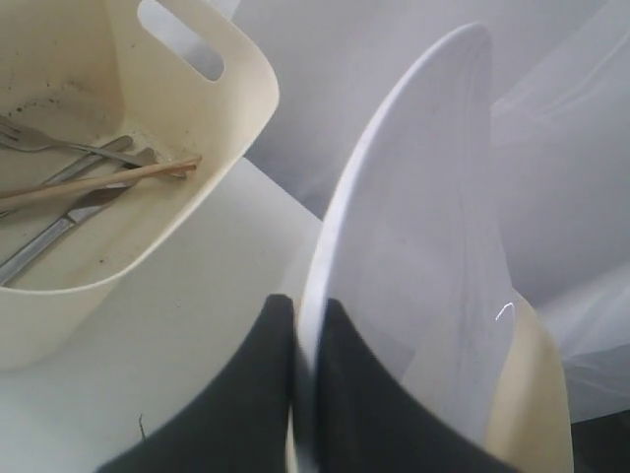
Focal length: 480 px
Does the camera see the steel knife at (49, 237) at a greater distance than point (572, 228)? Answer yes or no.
no
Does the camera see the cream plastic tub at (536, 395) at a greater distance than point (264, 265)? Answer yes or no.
no
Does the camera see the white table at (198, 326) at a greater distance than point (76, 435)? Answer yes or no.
yes
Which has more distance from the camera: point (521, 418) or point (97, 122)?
point (97, 122)
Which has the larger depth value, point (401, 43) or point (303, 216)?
point (303, 216)
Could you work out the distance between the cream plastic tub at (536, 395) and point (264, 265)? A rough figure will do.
251 millimetres
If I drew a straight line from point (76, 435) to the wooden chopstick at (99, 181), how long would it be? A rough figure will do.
194 millimetres
